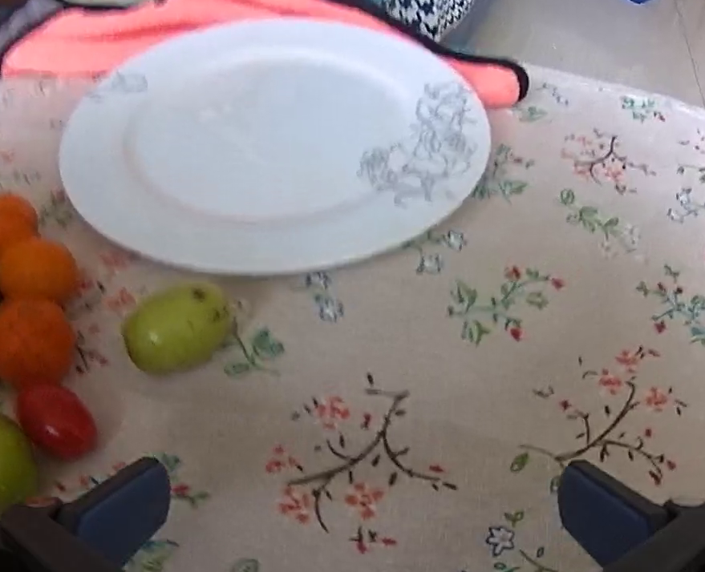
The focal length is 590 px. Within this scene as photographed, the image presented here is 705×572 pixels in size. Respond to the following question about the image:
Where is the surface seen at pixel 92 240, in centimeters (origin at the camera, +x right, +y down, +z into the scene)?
(-10.8, -2.0, 23.3)

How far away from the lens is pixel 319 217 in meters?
0.240

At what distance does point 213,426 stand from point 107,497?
0.274ft

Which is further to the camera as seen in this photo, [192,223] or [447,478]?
[192,223]

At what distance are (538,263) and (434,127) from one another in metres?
0.085

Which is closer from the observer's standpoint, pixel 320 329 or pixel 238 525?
pixel 238 525

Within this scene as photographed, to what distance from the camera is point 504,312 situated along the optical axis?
8.86 inches

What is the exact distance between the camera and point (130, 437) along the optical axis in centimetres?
17.7

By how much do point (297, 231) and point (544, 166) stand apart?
0.142 metres

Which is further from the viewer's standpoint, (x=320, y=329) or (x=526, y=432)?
(x=320, y=329)

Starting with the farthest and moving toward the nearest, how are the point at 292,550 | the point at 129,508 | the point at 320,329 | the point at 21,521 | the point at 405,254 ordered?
the point at 405,254 > the point at 320,329 > the point at 292,550 > the point at 129,508 > the point at 21,521

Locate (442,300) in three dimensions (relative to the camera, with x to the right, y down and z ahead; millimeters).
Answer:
(34, 6, 227)

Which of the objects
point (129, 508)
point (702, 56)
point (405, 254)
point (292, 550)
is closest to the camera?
point (129, 508)

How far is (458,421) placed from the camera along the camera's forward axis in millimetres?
191

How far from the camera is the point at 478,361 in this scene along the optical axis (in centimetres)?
20.9

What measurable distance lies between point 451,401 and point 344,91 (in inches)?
7.26

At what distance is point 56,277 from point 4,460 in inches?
2.90

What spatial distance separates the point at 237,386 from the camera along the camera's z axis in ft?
0.633

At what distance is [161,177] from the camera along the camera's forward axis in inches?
10.08

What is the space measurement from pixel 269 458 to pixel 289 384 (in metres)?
0.027

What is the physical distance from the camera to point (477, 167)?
0.255 m

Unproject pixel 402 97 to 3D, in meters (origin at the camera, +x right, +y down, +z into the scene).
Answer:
(0.026, -0.099, 0.302)

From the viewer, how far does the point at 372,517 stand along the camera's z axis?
168mm
